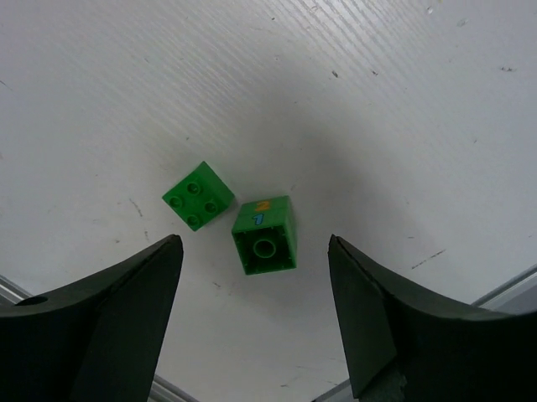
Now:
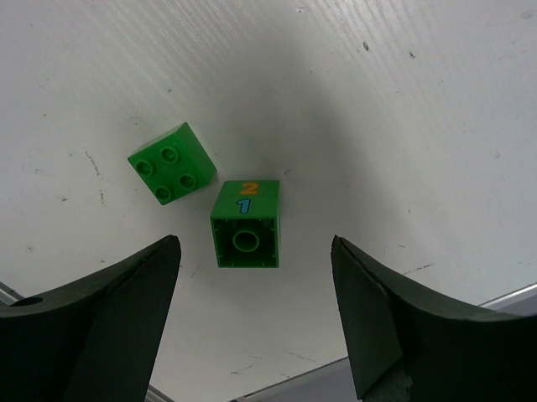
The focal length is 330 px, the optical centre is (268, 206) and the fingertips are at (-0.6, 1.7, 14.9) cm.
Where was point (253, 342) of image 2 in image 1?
[295, 350]
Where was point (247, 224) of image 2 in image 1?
[264, 234]
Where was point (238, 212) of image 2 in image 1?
[254, 224]
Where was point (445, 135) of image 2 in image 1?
[421, 132]
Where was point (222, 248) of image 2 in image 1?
[247, 258]
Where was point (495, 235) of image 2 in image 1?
[497, 213]
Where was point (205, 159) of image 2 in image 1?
[222, 187]
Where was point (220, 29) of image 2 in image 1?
[218, 84]
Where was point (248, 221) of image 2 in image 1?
[263, 231]
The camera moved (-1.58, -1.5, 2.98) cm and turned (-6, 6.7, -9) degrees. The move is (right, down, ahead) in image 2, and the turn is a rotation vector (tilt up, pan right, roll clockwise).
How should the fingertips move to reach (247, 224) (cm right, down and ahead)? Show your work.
In image 1: (264, 234)
Lens distortion: small
Without the rotation = (264, 234) rotated by (6, -6.7, 9) degrees = (224, 196)
Parallax in y = 196 - 224 = -28 px
Pixels from centre = 196 - 206 = -10 px
Depth = (focal length × move down - pixels from centre × move ahead) / parallax = (330 × (-1.5) - (-10) × 2.98) / (-28) = (-495 - (-29.8)) / (-28) = -465.2 / (-28) = 16.6 cm
Right of the camera = (x - centre x) × depth / focal length = (247 - 268) × 16.6 / 330 = -1.1 cm
Down from the camera = (y - centre y) × depth / focal length = (224 - 206) × 16.6 / 330 = 0.9 cm
Offset = (right, down, depth) - fingertips = (-1.1, 0.9, 16.6) - (-0.6, 1.7, 14.9) = (-0.5, -0.8, 1.7) cm
Between the fingers? no
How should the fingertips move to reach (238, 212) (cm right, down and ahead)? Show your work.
In image 1: (254, 224)
Lens distortion: small
Without the rotation = (254, 224) rotated by (6, -6.7, 9) degrees = (215, 184)
Parallax in y = 184 - 212 = -28 px
Pixels from centre = 184 - 206 = -22 px
Depth = (focal length × move down - pixels from centre × move ahead) / parallax = (330 × (-1.5) - (-22) × 2.98) / (-28) = (-495 - (-65.56)) / (-28) = -429.44 / (-28) = 15.3 cm
Right of the camera = (x - centre x) × depth / focal length = (238 - 268) × 15.3 / 330 = -1.4 cm
Down from the camera = (y - centre y) × depth / focal length = (212 - 206) × 15.3 / 330 = 0.3 cm
Offset = (right, down, depth) - fingertips = (-1.4, 0.3, 15.3) - (-0.6, 1.7, 14.9) = (-0.8, -1.4, 0.4) cm
Between the fingers? maybe
